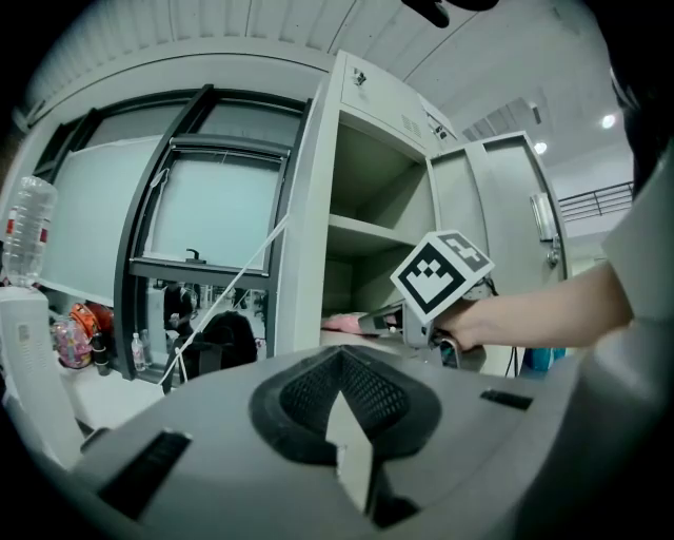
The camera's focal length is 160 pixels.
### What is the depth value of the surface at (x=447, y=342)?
About 14.9 cm from the camera.

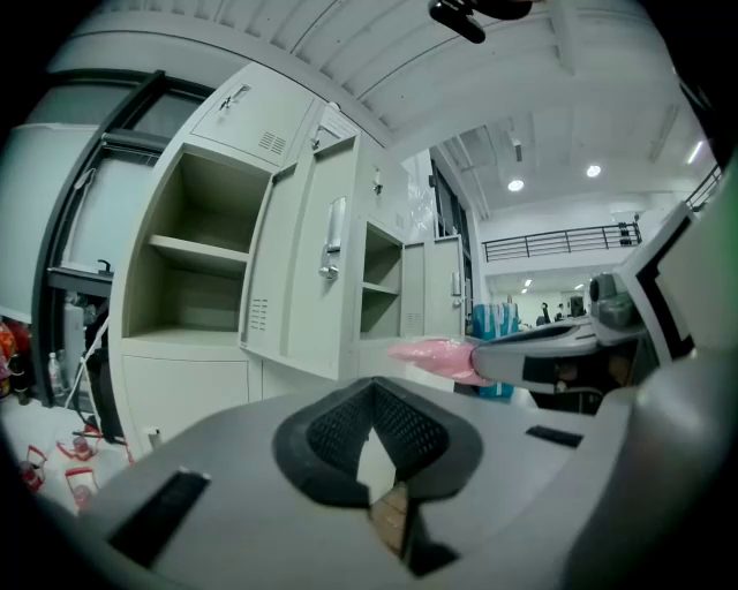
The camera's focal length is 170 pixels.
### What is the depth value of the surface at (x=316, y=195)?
About 28.5 cm from the camera.

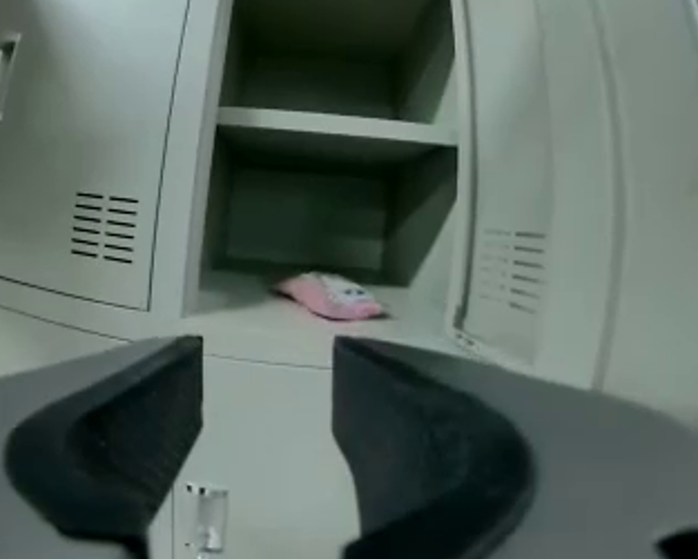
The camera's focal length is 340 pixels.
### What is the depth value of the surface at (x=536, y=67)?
About 21.6 cm from the camera.

